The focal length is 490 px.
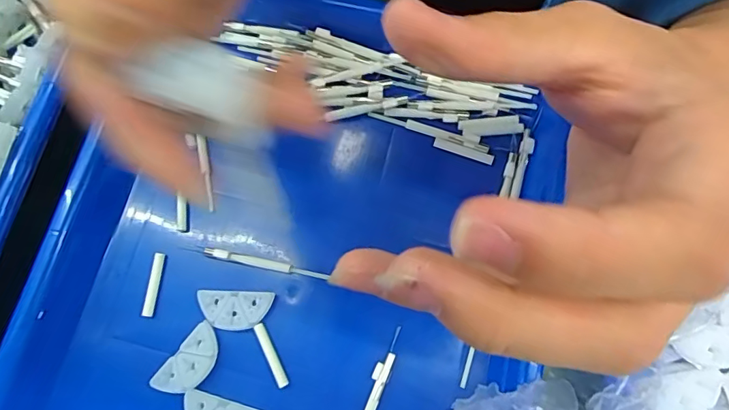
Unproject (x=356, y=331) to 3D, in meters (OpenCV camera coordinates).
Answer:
(-0.004, 0.065, 0.251)

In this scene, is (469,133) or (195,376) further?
(469,133)

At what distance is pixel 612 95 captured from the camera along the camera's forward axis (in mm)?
136

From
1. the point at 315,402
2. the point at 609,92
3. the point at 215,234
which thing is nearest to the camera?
the point at 609,92

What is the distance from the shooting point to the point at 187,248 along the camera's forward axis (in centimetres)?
26.6

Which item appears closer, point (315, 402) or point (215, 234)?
point (315, 402)

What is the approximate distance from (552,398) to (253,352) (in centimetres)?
14.7

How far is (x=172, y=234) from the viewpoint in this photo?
0.269 m

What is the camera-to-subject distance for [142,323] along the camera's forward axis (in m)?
0.256

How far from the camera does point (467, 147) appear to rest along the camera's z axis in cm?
27.0

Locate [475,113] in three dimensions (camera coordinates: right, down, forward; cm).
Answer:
(6.2, -5.1, 27.4)

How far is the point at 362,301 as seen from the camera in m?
0.255

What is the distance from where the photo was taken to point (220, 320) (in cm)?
25.0

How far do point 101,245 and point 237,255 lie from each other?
0.241 feet

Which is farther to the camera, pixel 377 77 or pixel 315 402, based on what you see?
pixel 377 77

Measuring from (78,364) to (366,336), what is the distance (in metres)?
0.148

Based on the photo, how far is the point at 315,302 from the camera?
256 mm

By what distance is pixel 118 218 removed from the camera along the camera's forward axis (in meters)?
0.270

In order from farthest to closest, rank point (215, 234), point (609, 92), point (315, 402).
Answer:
1. point (215, 234)
2. point (315, 402)
3. point (609, 92)

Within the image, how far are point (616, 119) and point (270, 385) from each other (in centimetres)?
19.7

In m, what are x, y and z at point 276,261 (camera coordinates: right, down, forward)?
(-0.047, 0.030, 0.259)

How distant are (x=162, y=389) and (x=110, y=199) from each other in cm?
10.5

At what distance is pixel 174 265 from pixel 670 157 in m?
0.235
